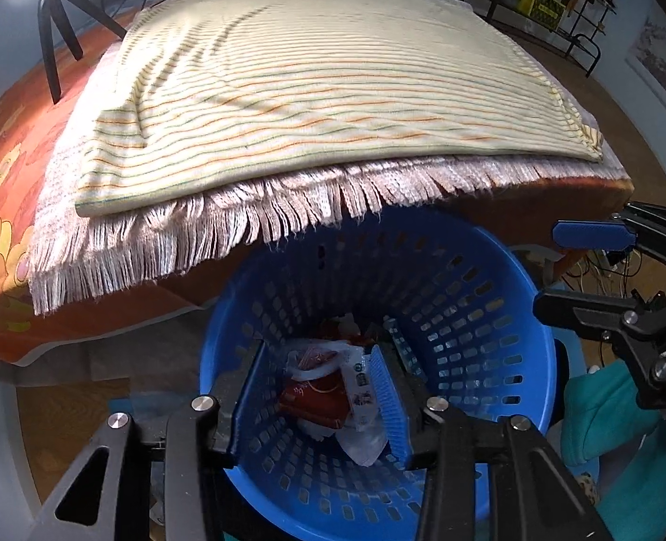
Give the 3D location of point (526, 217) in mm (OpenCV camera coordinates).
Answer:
(201, -55, 250)

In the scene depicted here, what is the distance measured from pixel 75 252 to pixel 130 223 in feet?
0.136

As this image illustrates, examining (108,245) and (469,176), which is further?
(469,176)

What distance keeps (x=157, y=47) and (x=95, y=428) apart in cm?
56.3

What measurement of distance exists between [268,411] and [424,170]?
9.78 inches

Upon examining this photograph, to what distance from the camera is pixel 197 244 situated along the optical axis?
5.03 inches

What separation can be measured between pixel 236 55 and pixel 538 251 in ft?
1.591

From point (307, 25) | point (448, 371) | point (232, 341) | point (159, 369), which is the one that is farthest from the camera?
point (159, 369)

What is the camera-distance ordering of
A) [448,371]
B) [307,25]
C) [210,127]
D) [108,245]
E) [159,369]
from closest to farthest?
[108,245], [210,127], [307,25], [448,371], [159,369]

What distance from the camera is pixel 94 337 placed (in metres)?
0.253

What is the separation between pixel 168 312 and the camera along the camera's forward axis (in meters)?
0.265

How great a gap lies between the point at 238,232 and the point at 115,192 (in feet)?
0.251

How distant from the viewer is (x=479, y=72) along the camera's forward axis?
0.698ft

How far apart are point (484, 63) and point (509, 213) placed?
17.5 centimetres

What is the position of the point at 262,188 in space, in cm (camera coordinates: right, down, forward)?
(-3.4, -4.0, 13.5)

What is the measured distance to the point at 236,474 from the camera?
129 mm

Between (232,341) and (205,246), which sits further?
(232,341)

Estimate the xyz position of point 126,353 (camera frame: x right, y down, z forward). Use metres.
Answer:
(-0.339, 0.136, 0.379)

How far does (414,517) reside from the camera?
147 millimetres

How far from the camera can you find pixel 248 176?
13.5 centimetres

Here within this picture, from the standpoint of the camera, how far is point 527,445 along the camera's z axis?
0.054 m

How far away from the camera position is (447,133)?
16.3cm

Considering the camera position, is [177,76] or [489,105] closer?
[177,76]
